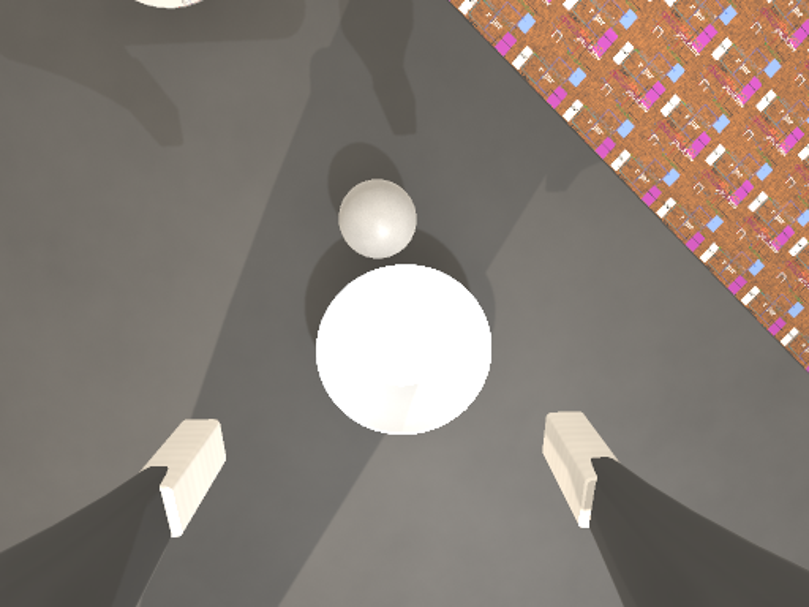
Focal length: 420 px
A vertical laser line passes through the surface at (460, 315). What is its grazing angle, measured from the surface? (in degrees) 37
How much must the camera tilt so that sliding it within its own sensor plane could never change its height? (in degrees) 10
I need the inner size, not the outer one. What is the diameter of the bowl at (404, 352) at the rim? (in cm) 10
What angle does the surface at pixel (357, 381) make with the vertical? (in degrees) 37
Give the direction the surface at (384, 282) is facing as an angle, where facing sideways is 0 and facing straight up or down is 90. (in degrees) 36
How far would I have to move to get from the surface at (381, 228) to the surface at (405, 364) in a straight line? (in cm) 10
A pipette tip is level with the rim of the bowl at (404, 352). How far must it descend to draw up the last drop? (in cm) 3
